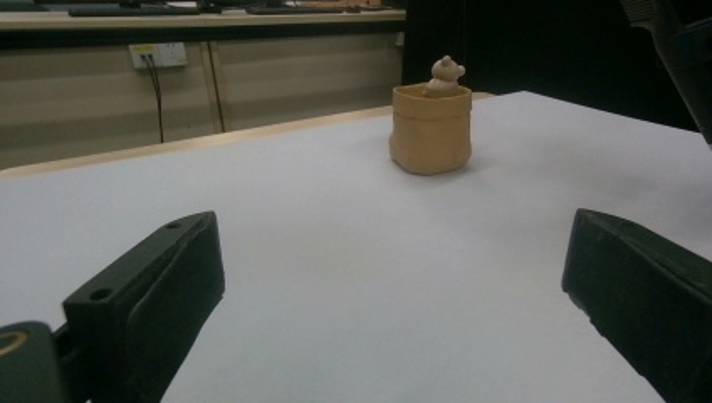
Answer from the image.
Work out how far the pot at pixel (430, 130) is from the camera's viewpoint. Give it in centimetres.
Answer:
Depth: 34.3 cm.
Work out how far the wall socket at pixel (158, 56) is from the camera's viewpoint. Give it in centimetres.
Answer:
Depth: 125.4 cm.
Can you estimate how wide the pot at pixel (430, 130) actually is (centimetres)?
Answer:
Something like 7.4 cm.
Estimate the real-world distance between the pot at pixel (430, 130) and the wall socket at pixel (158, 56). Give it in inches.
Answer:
About 49.7 in.
